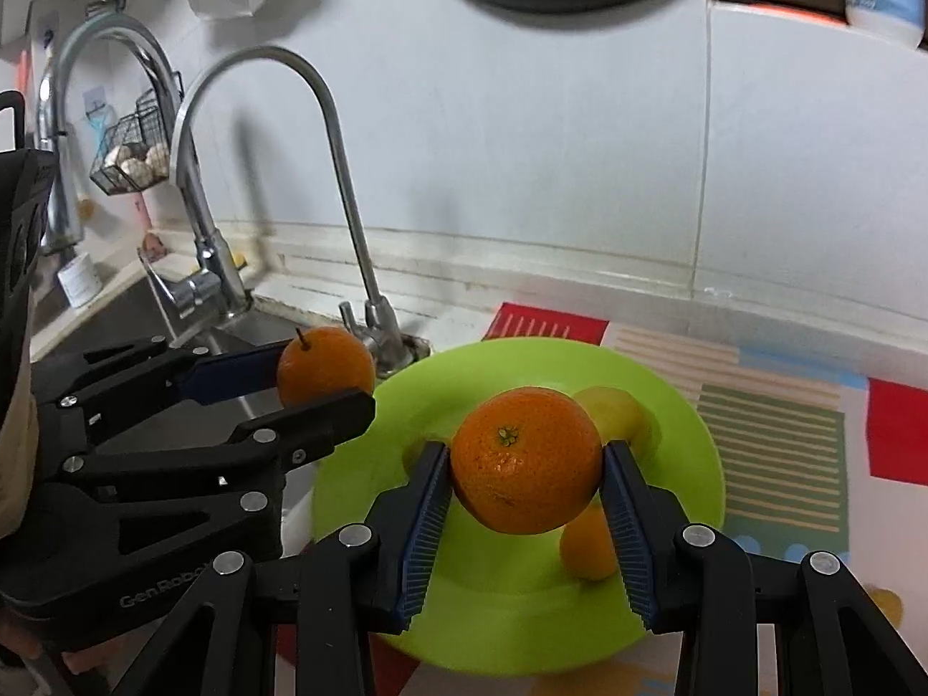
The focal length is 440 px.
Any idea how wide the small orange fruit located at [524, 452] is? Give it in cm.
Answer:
Just about 3.9 cm.
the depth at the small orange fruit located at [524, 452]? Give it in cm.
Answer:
Around 10.4 cm.
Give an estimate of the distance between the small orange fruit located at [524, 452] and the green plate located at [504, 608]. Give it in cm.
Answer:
I get 11.4 cm.
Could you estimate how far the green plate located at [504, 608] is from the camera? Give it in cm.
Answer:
It's about 16.8 cm away.
